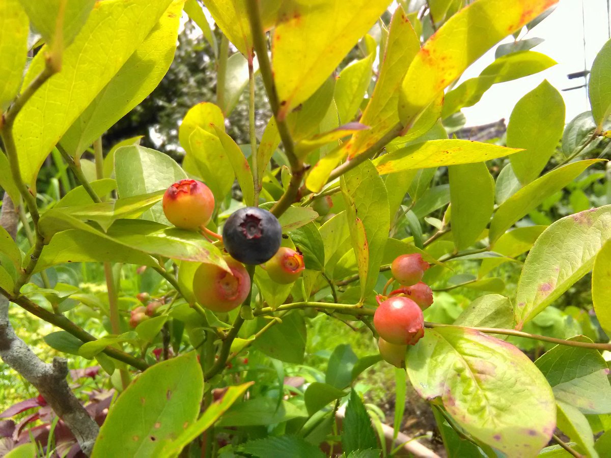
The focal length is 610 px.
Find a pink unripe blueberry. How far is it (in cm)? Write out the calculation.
Position in the image: (221, 286)
Endpoints: (193, 290), (250, 281)
Size in the image = √((250 - 193)² + (290 - 281)²) = 58 px
Real size ≈ 1.4 cm
Depth = focal length · real size / size in the image = 610 · 1.4 / 58 = 14.7 cm
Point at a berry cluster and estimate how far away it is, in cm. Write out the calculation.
Position in the image: (238, 241)
Endpoints: (168, 188), (287, 283)
Size in the image = √((287 - 168)² + (283 - 188)²) = 152 px
Real size ≈ 3.5 cm
Depth = focal length · real size / size in the image = 610 · 3.5 / 152 = 14.0 cm
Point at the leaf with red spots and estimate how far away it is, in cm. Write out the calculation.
Position in the image: (439, 155)
Endpoints: (373, 162), (520, 150)
Size in the image = √((520 - 373)² + (162 - 150)²) = 147 px
Real size ≈ 3.6 cm
Depth = focal length · real size / size in the image = 610 · 3.6 / 147 = 14.9 cm
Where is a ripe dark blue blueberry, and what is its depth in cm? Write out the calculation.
Position in the image: (251, 235)
Endpoints: (223, 233), (281, 237)
Size in the image = √((281 - 223)² + (237 - 233)²) = 58 px
Real size ≈ 1.3 cm
Depth = focal length · real size / size in the image = 610 · 1.3 / 58 = 13.7 cm
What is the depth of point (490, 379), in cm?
14.0
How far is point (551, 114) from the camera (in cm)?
21.6
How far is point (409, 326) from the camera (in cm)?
14.8
